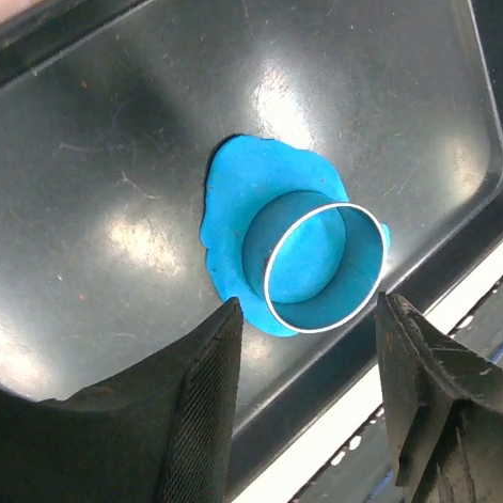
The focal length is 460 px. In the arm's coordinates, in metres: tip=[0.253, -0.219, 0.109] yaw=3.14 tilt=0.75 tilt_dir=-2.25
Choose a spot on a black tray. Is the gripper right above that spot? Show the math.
Black tray: at (33, 150)
Spot straight below the gripper: (219, 236)
Error right in the image ~ -0.073 m
Error up in the image ~ 0.045 m
Image right, in the arm's axes = (cos(yaw), sin(yaw)) = (cos(3.14), sin(3.14)) = (-1.000, 0.002)
Image up, in the arm's axes = (-sin(yaw), cos(yaw)) = (-0.002, -1.000)
Move = error right * image right + error up * image up = -0.073 * (-1.000, 0.002) + 0.045 * (-0.002, -1.000) = (0.073, -0.045) m
Target = tip + move = (0.253, -0.219) + (0.073, -0.045) = (0.326, -0.264) m
Distance to move = sqrt(0.073**2 + (-0.045)**2) = 0.086 m
Lined up (within 0.02 m)? 0.086 >= 0.02, so no
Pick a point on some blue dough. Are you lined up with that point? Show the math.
Blue dough: at (263, 169)
Spot straight below the gripper: (219, 236)
Error right in the image ~ 0.024 m
Error up in the image ~ 0.030 m
Image right, in the arm's axes = (cos(yaw), sin(yaw)) = (cos(3.14), sin(3.14)) = (-1.000, 0.002)
Image up, in the arm's axes = (-sin(yaw), cos(yaw)) = (-0.002, -1.000)
Move = error right * image right + error up * image up = 0.024 * (-1.000, 0.002) + 0.030 * (-0.002, -1.000) = (-0.024, -0.030) m
Target = tip + move = (0.253, -0.219) + (-0.024, -0.030) = (0.229, -0.249) m
Distance to move = sqrt((-0.024)**2 + (-0.030)**2) = 0.038 m
Lined up (within 0.02 m)? 0.038 >= 0.02, so no
